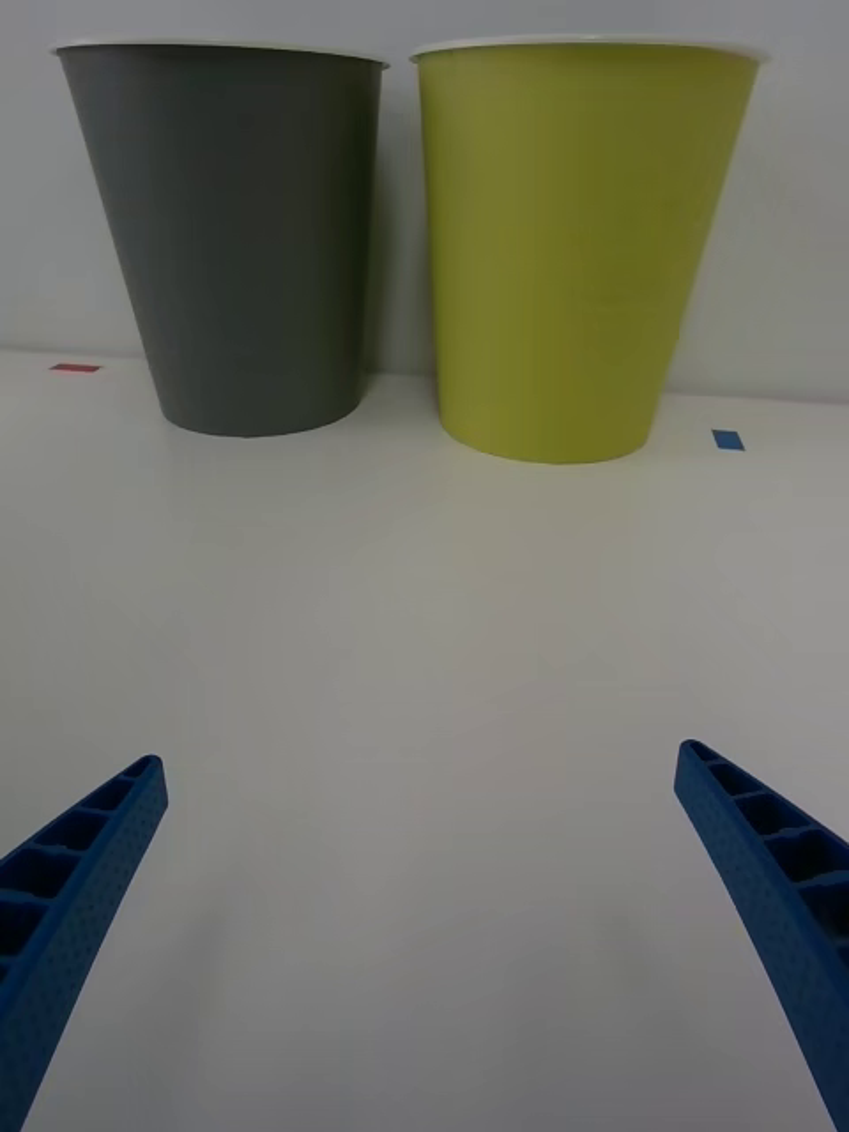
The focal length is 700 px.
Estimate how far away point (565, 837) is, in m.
0.225
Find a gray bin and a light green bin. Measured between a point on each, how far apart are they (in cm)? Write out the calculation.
Gray bin: pixel (239, 232), depth ≈ 41.8 cm
Light green bin: pixel (566, 250), depth ≈ 39.2 cm
Gap in the image plane ≈ 19.4 cm
Depth gap = 41.8 - 39.2 = 2.6 cm
Total distance = sqrt(gap in the image plane^2 + depth gap^2) = sqrt(19.4^2 + 2.6^2) = 19.6 cm
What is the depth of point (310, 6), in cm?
48.5
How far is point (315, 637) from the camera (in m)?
0.309
